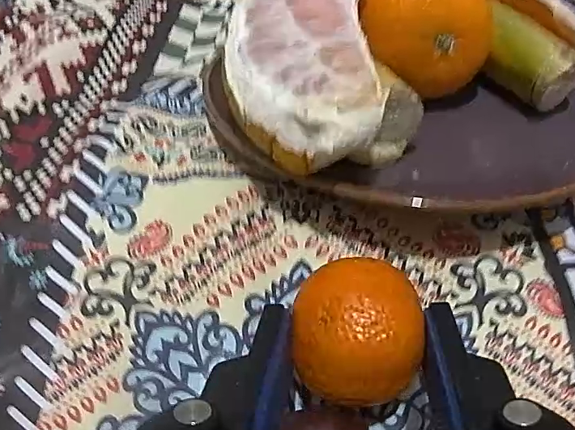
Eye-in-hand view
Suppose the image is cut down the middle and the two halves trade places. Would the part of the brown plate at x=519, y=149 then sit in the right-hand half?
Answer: no
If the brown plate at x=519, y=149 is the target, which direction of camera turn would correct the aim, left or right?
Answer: right
